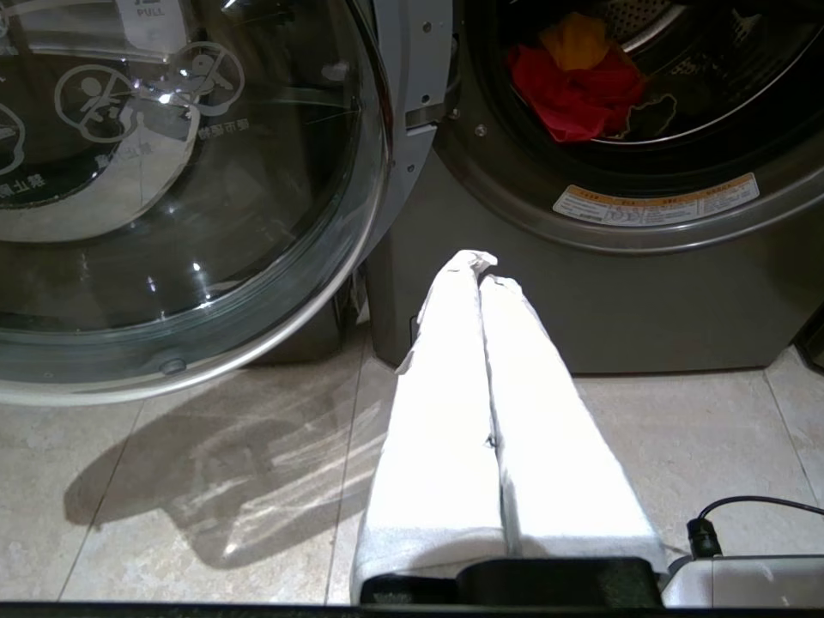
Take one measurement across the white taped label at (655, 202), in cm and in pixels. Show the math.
True size ≈ 23.6 cm
Endpoints: (553, 209), (759, 196)
Size in pixels = √((759 − 553)² + (209 − 196)²) = 206 px
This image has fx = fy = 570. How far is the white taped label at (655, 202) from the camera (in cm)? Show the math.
Distance from the camera = focal length × true size / size in pixels = 570 × 23.6 / 206 = 65.3 cm
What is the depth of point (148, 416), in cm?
84.9
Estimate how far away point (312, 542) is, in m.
0.728
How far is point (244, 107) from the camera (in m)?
0.419
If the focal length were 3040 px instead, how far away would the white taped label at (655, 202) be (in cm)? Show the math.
Distance from the camera = focal length × true size / size in pixels = 3040 × 23.6 / 206 = 348.3 cm
